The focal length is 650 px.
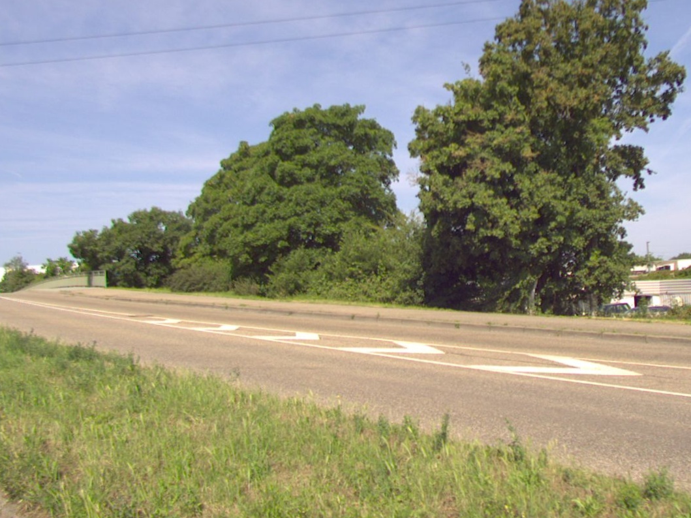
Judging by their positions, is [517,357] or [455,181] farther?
[455,181]

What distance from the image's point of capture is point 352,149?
115ft

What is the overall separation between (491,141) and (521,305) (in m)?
5.31

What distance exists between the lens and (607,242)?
71.2 feet

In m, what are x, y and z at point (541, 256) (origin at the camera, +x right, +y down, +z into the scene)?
(6.39, -0.09, 20.55)

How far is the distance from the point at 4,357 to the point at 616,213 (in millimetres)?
17271

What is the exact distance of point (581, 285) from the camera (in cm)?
2295

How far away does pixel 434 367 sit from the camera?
371 inches

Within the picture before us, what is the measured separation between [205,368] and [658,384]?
6051mm

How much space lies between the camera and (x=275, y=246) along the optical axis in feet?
109

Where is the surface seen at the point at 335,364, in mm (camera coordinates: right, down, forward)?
(-137, 1528, 9817)

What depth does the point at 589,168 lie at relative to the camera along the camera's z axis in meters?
20.1

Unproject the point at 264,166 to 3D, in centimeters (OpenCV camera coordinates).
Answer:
(-414, -471, 3526)

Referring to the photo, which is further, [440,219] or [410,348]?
[440,219]

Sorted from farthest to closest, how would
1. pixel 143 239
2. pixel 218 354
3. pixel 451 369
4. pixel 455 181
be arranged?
pixel 143 239, pixel 455 181, pixel 218 354, pixel 451 369

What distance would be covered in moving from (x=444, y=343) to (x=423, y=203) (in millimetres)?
12280

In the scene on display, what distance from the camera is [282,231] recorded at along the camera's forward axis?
107 ft

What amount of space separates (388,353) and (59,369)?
16.1 ft

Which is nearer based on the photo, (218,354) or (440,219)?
(218,354)

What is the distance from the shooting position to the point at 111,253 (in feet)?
168

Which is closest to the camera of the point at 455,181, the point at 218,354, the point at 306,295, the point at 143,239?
the point at 218,354

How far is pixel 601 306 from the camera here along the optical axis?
19.5 meters

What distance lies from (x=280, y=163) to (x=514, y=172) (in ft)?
48.4
